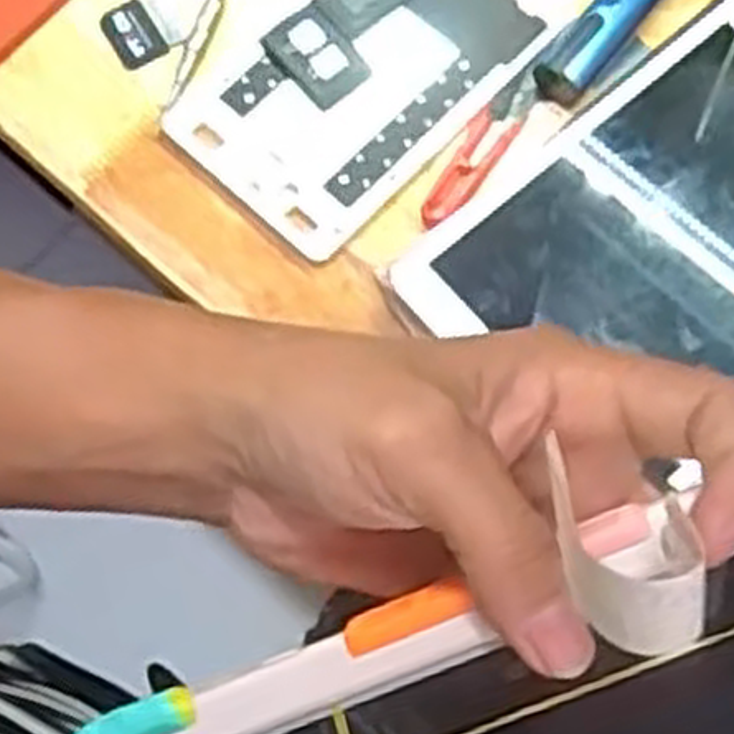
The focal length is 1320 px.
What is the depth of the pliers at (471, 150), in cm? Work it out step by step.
Edge pixels: (531, 69), (423, 232)
Actual size across the view ≈ 10.4 cm
Apparent size = √((531 - 423)² + (232 - 69)²) = 196 px
Distance from the camera = focal length · actual size / apparent size = 1320 · 10.4 / 196 = 70.0 cm
